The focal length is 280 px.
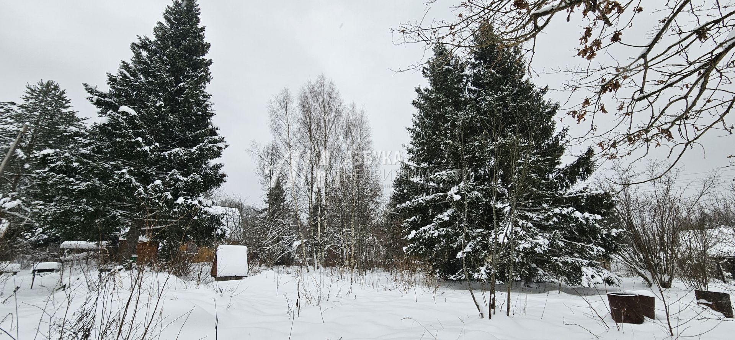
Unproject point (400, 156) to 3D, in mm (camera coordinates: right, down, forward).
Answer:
(1266, -498, 10648)

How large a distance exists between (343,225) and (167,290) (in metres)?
9.35

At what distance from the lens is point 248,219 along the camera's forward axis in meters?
23.2

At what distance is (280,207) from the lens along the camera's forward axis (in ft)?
56.6

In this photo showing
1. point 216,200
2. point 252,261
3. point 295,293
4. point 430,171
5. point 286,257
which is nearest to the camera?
point 295,293

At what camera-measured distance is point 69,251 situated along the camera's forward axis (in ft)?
23.6

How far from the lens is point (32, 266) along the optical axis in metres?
5.30

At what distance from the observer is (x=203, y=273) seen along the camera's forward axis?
369 inches

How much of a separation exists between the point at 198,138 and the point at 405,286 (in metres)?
8.24

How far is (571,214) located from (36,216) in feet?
44.8

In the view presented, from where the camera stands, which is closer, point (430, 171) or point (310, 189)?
point (430, 171)

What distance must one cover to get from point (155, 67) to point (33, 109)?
10564mm

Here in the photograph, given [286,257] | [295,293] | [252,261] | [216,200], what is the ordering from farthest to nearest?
1. [216,200]
2. [286,257]
3. [252,261]
4. [295,293]

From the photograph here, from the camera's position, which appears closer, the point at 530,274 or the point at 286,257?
the point at 530,274

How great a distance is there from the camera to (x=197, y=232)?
8.84 m

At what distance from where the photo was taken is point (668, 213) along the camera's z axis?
5.04 metres

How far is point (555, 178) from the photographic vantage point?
6836 mm

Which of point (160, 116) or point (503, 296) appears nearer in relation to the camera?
point (503, 296)

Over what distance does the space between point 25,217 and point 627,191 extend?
38.4 feet

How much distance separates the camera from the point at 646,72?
6.19 feet

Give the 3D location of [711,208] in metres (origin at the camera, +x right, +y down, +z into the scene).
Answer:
(8.87, 0.99, 7.18)

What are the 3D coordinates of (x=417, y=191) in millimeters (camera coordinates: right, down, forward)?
(1471, 636, 8266)

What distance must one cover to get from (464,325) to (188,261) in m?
7.38
